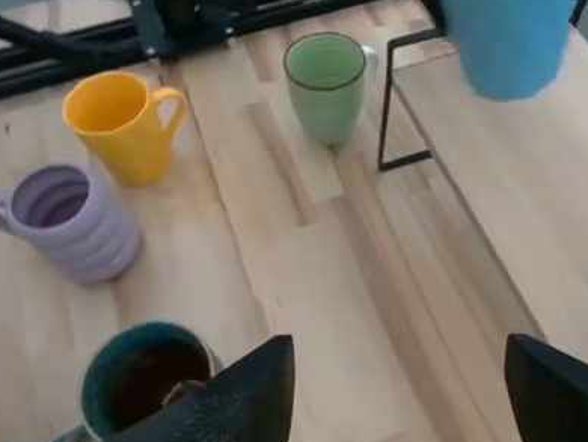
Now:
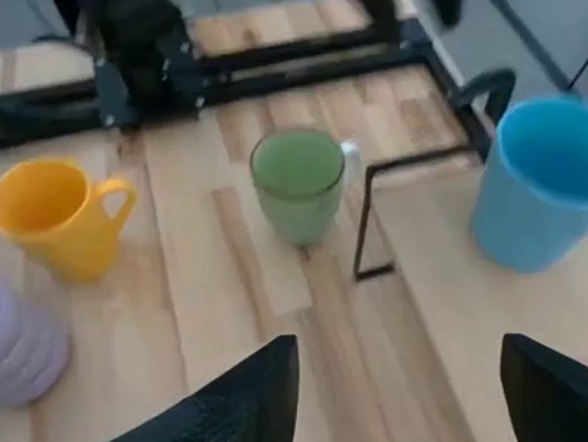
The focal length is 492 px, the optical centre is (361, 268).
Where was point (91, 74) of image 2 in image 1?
[129, 14]
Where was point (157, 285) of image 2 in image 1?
[208, 185]
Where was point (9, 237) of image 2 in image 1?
[84, 137]
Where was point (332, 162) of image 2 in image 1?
[355, 58]
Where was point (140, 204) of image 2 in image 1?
[185, 121]
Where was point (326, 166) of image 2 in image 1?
[350, 60]
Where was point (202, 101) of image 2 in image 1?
[231, 30]
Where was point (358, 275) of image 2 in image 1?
[381, 166]
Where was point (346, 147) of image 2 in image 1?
[365, 49]
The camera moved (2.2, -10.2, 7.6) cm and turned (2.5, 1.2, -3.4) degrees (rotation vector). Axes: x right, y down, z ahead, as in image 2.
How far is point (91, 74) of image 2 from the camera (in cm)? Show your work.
In image 1: (129, 14)
Lens distortion: small
With the camera's turn undone = (129, 14) rotated by (-2.5, -1.2, 3.4) degrees = (136, 25)
Parallax in y = 25 - 74 = -49 px
Pixels from centre = 25 - 268 = -243 px
Depth = (focal length · move down - pixels from centre · move ahead) / parallax = (492 · (-10.2) - (-243) · 7.6) / (-49) = (-5018.4 - (-1846.8)) / (-49) = -3171.6 / (-49) = 64.7 cm
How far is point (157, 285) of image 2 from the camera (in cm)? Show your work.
In image 1: (208, 185)
Lens distortion: small
With the camera's turn undone = (208, 185) rotated by (-2.5, -1.2, 3.4) degrees = (202, 197)
Parallax in y = 197 - 285 = -88 px
Pixels from centre = 197 - 268 = -71 px
Depth = (focal length · move down - pixels from centre · move ahead) / parallax = (492 · (-10.2) - (-71) · 7.6) / (-88) = (-5018.4 - (-539.6)) / (-88) = -4478.8 / (-88) = 50.9 cm
